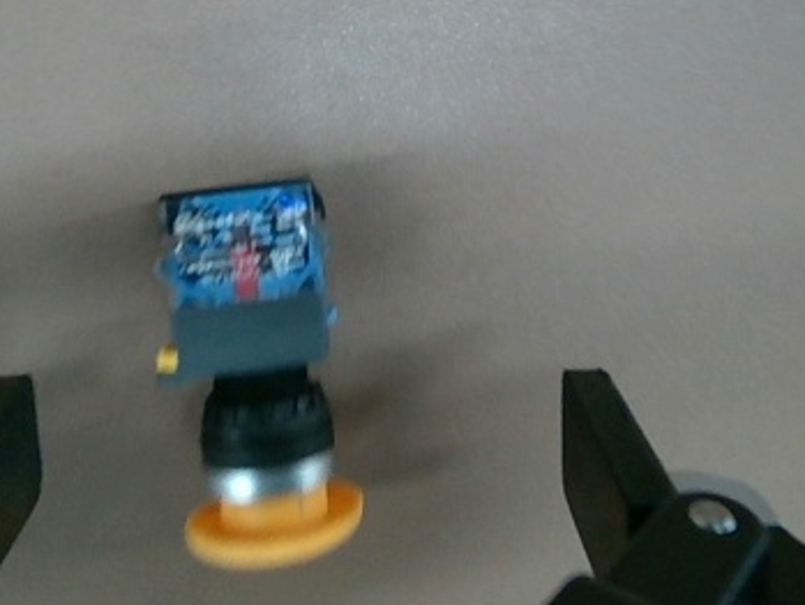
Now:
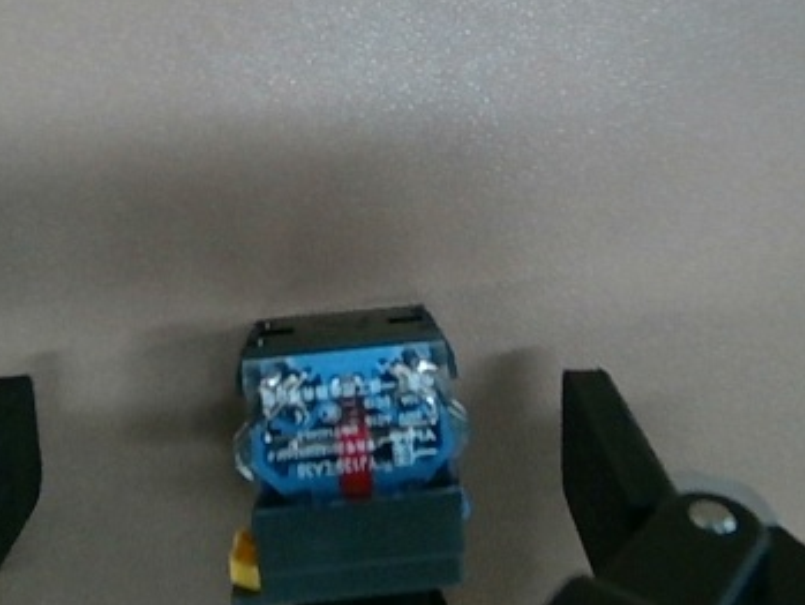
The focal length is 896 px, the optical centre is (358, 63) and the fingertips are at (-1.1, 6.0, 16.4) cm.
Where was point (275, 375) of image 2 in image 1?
[186, 212]
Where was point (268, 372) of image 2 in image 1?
[182, 210]
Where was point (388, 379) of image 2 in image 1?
[269, 213]
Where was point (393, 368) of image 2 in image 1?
[273, 205]
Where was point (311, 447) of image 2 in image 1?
[212, 262]
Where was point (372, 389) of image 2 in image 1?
[256, 220]
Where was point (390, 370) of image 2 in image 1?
[271, 207]
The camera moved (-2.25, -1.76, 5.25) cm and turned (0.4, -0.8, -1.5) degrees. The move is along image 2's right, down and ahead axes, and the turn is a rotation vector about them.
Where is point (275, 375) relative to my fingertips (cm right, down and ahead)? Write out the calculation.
Same point in image 1: (186, 212)
Lens distortion: small
Corrected for the turn = (186, 212) rotated by (-0.4, 0.8, 1.5) degrees = (195, 214)
Parallax in y = 214 − 375 = -161 px
Pixels from centre = 214 − 63 = 151 px
Depth = (focal length × move down − pixels from centre × move ahead) / parallax = (896 × (-1.76) − 151 × 5.25) / (-161) = (-1576.96 − 792.75) / (-161) = -2369.71 / (-161) = 14.7 cm
Right of the camera = (x − centre x) × depth / focal length = (275 − 358) × 14.7 / 896 = -1.4 cm
Down from the camera = (y − centre y) × depth / focal length = (375 − 63) × 14.7 / 896 = 5.1 cm
Offset = (right, down, depth) − fingertips = (-1.4, 5.1, 14.7) − (-1.1, 6.0, 16.4) = (-0.3, -0.9, -1.7) cm
If I closed now, would that point be between the fingertips? maybe
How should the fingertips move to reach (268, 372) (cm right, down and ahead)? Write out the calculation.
Same point in image 1: (182, 210)
Lens distortion: small
Corrected for the turn = (182, 210) rotated by (-0.4, 0.8, 1.5) degrees = (191, 212)
Parallax in y = 212 − 372 = -160 px
Pixels from centre = 212 − 63 = 149 px
Depth = (focal length × move down − pixels from centre × move ahead) / parallax = (896 × (-1.76) − 149 × 5.25) / (-160) = (-1576.96 − 782.25) / (-160) = -2359.21 / (-160) = 14.7 cm
Right of the camera = (x − centre x) × depth / focal length = (268 − 358) × 14.7 / 896 = -1.5 cm
Down from the camera = (y − centre y) × depth / focal length = (372 − 63) × 14.7 / 896 = 5.1 cm
Offset = (right, down, depth) − fingertips = (-1.5, 5.1, 14.7) − (-1.1, 6.0, 16.4) = (-0.4, -0.9, -1.7) cm
If I closed now, would that point be between the fingertips? maybe
